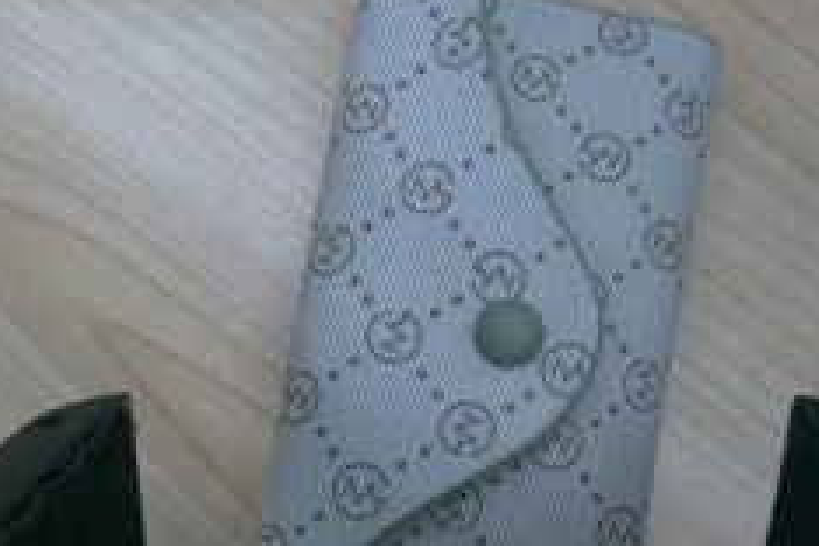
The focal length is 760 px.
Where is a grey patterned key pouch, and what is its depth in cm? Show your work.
Position in the image: (484, 313)
Edges: (304, 262), (675, 319)
Size in the image = sqrt((675 - 304)**2 + (319 - 262)**2) = 375 px
Real size ~ 6.2 cm
Distance from the camera = focal length * real size / size in the image = 760 * 6.2 / 375 = 12.6 cm
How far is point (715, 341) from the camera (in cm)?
14.4
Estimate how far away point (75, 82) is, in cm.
14.4
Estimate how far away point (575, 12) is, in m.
0.130
